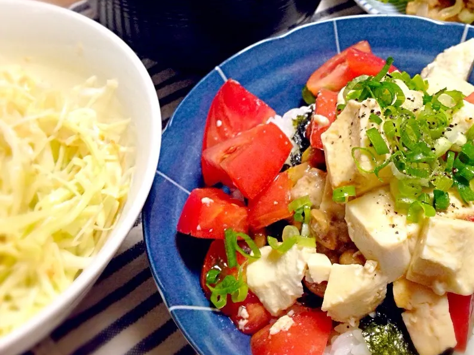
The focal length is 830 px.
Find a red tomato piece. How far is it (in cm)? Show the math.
Location: (231, 118)
Opposite edges: (204, 179), (248, 91)
Size in the image = √((248 - 204)² + (179 - 91)²) = 98 px
Actual size ≈ 3.7 cm
Depth = focal length · actual size / size in the image = 830 · 3.7 / 98 = 31.3 cm
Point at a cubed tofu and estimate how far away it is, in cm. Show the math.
Location: (349, 140)
Opposite edges: (348, 184), (356, 101)
Size in the image = √((356 - 348)² + (184 - 101)²) = 83 px
Actual size ≈ 2.9 cm
Depth = focal length · actual size / size in the image = 830 · 2.9 / 83 = 29.0 cm
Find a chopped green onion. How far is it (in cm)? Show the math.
Location: (290, 242)
Opposite edges: (268, 244), (315, 241)
Size in the image = √((315 - 268)² + (244 - 241)²) = 47 px
Actual size ≈ 1.6 cm
Depth = focal length · actual size / size in the image = 830 · 1.6 / 47 = 28.3 cm
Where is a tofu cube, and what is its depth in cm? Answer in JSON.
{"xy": [454, 256], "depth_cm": 26.3}
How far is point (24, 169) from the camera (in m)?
0.269
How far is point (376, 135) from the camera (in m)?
0.275
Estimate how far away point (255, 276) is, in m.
0.282
